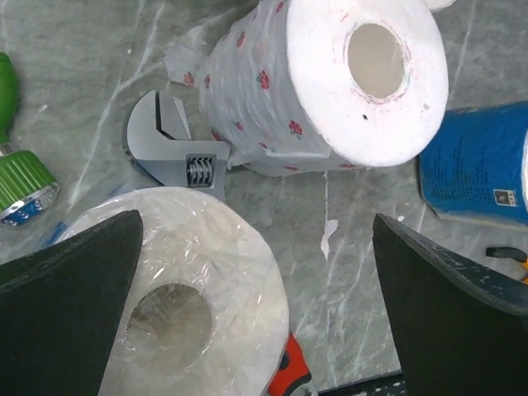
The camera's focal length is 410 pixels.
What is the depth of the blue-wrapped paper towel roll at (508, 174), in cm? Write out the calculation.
True size ≈ 9.5 cm
Opposite edges: (501, 224), (519, 102)
Apparent size = √((519 - 501)² + (224 - 102)²) = 123 px
Depth = focal length · true size / apparent size = 410 · 9.5 / 123 = 31.7 cm
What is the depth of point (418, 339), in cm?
10.5
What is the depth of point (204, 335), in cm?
16.7
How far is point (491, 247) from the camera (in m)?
0.433
